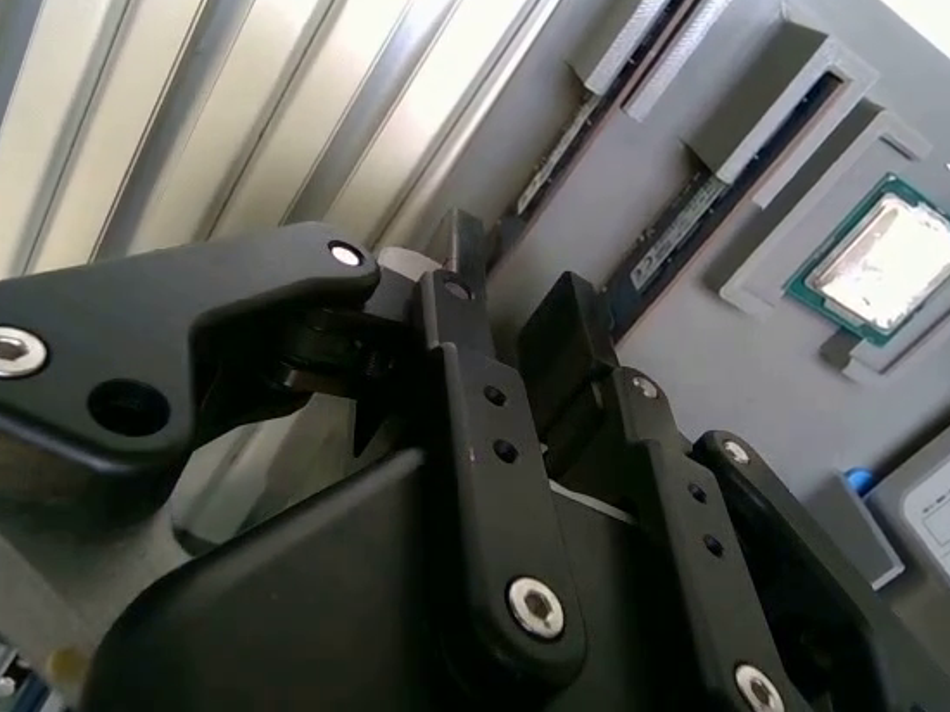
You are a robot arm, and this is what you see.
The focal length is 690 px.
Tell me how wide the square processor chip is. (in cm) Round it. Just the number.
4

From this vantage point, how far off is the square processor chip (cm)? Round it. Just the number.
17

